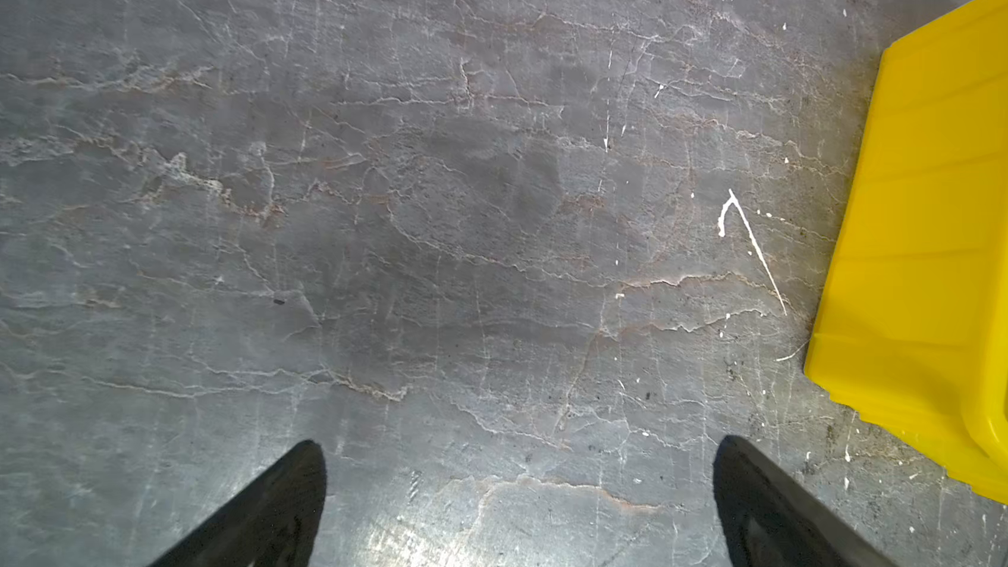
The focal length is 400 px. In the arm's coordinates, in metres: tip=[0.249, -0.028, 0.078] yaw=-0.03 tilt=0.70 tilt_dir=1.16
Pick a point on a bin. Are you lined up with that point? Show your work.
Bin: at (939, 210)
Where the gripper would land if lowered vertically: (465, 413)
Gap right in the image ≈ 0.212 m
Gap up in the image ≈ 0.080 m
Image right, in the arm's axes = (cos(yaw), sin(yaw)) = (cos(-0.03), sin(-0.03)) = (1.000, -0.030)
Image up, in the arm's axes = (-sin(yaw), cos(yaw)) = (0.030, 1.000)
Move = gap right × image right + gap up × image up = 0.212 × (1.000, -0.030) + 0.080 × (0.030, 1.000) = (0.214, 0.074) m
New position = tip + move = (0.249, -0.028) + (0.214, 0.074) = (0.463, 0.046) m
Length of the move = √(0.214² + 0.074²) = 0.226 m
Lined up (within 0.02 m)? 0.226 ≥ 0.02, so no
